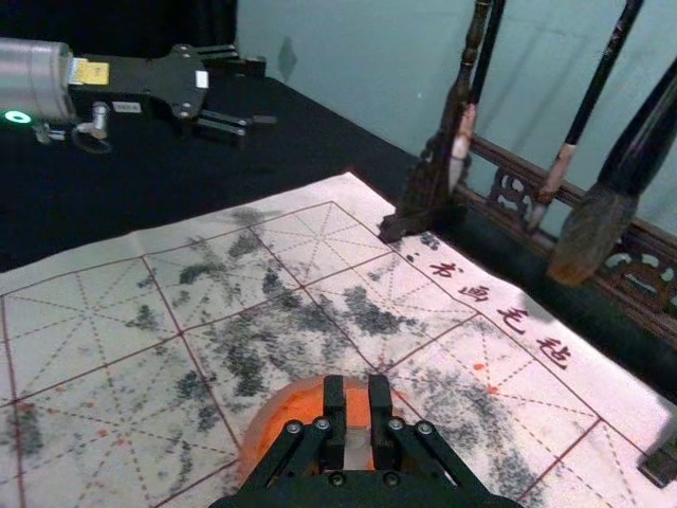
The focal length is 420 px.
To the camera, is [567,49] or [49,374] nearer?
[49,374]

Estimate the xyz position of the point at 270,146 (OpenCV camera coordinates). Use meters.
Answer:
(-0.085, -0.140, 0.540)

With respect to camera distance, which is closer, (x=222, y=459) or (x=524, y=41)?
(x=222, y=459)

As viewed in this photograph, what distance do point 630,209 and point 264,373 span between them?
23.7 centimetres

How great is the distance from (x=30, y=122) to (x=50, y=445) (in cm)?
22.6

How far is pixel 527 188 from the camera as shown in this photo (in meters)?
0.304

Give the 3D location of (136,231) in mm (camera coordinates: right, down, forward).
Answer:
(-181, -21, 378)

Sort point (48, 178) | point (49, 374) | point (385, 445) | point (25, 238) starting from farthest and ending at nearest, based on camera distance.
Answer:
point (48, 178) > point (25, 238) > point (49, 374) > point (385, 445)

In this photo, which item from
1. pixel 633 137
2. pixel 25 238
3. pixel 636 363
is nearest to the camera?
pixel 633 137

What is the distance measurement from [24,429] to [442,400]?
9.51 inches

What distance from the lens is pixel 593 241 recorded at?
24.1cm

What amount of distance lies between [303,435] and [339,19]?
605mm

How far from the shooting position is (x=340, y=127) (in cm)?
60.6

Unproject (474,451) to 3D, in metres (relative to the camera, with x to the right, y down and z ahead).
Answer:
(0.078, 0.112, 0.234)

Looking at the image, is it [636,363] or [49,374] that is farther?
[636,363]

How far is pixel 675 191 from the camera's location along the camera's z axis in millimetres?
329

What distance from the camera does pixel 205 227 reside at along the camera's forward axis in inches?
15.44

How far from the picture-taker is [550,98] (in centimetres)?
38.9

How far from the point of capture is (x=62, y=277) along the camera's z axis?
0.323 meters

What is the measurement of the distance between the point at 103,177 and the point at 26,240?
118 millimetres

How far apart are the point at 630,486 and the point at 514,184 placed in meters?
0.205

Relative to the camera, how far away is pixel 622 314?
32.8 cm

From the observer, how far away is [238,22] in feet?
2.752
